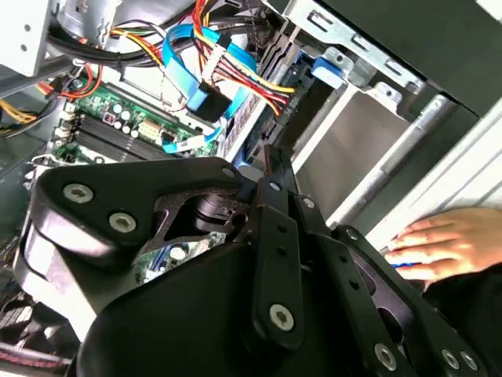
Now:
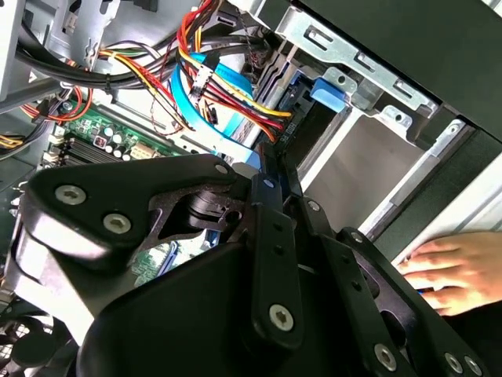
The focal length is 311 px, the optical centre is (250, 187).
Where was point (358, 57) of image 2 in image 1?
[354, 39]
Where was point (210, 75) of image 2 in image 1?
[223, 54]
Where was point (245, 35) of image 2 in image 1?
[250, 16]
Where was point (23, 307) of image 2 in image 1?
hidden
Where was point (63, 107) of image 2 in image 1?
[73, 85]
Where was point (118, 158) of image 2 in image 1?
[127, 134]
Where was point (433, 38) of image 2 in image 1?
[420, 21]
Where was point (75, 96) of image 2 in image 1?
[85, 73]
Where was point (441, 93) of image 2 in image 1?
[427, 72]
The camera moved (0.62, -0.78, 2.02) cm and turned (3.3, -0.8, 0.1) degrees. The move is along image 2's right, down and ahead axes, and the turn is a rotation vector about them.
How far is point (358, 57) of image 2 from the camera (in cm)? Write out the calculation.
In image 1: (354, 39)
Lens distortion: small
Corrected for the turn = (354, 39) rotated by (-3.3, 0.8, -0.1) degrees = (356, 60)
Disparity in y = 60 - 57 = 3 px, too small to triangulate
Depth by eye ≈ 13.1 cm
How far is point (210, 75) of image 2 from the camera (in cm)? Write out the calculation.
In image 1: (223, 54)
Lens distortion: small
Corrected for the turn = (223, 54) rotated by (-3.3, 0.8, -0.1) degrees = (228, 75)
Disparity in x = 228 - 210 = 18 px
Pixels from centre = 228 - 250 = -22 px
Depth = (focal length · move right - pixels from centre · move ahead) / disparity = (311 · 0.62 - (-22) · 2.02) / 18 = (192.82 - (-44.44)) / 18 = 237.26 / 18 = 13.2 cm
